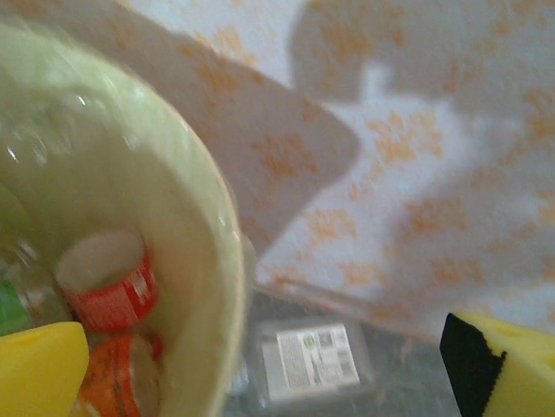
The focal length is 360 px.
If only the gripper can be moved, which way, left or right, should it go in the camera image to line up with the white barcode label at 316,355?
[1] right
[2] left
Answer: 1
If a plate must go to the left of both the white barcode label at 316,355 and the orange label at 106,388 in the image, which one must it go beside, the white barcode label at 316,355 or the orange label at 106,388?
[1] the white barcode label
[2] the orange label
Answer: 2
Which thirds line could the orange label at 106,388 reach without crossing the centre of the frame: left or right?
[1] right
[2] left
Answer: 2
